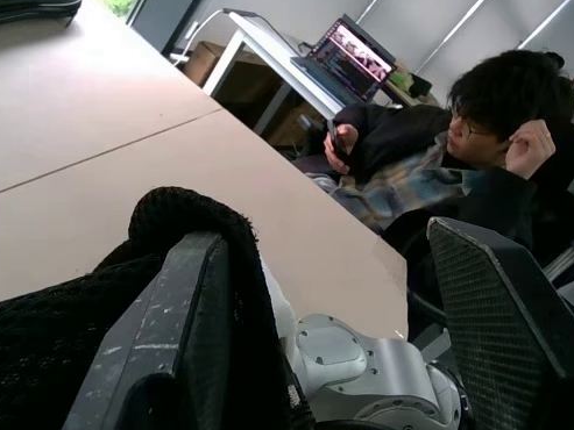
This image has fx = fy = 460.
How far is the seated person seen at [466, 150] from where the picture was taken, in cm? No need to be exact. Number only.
108
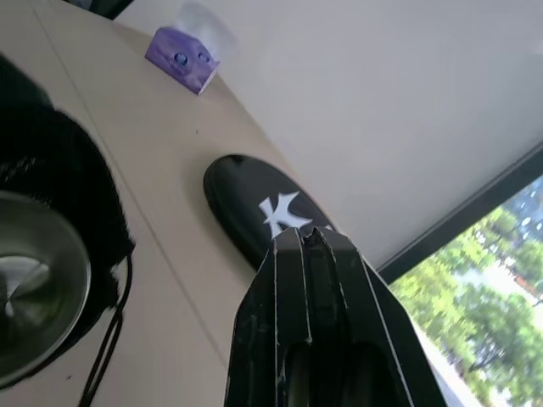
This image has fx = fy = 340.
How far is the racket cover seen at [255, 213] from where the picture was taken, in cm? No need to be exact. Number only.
42
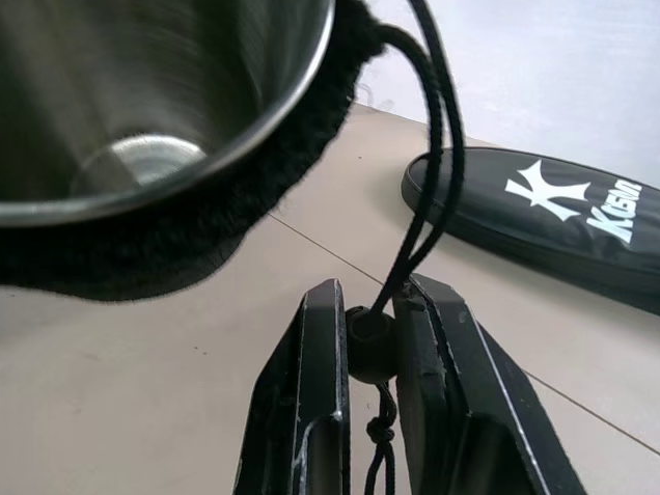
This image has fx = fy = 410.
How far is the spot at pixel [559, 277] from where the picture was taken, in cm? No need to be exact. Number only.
28
